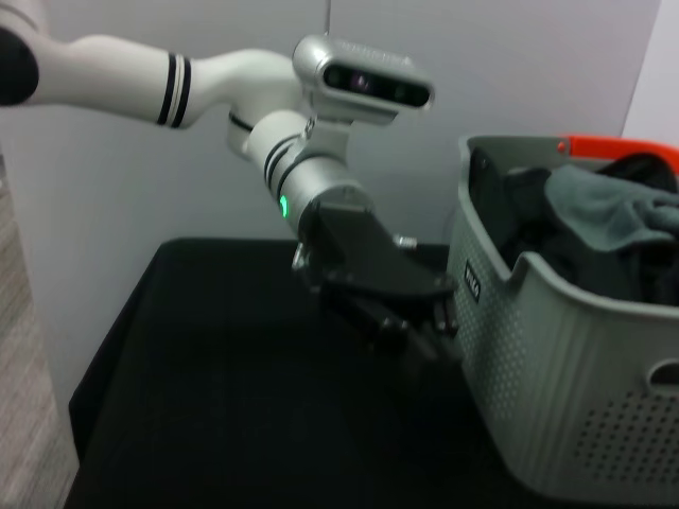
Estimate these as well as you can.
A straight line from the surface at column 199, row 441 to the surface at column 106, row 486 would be 8.3 cm long.
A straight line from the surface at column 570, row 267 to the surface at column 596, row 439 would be 14.2 cm long.
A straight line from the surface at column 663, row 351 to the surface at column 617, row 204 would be 20.6 cm long.
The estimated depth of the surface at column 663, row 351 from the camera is 43.8 cm.
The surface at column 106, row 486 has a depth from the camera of 51.9 cm.
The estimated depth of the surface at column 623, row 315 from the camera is 42.4 cm.
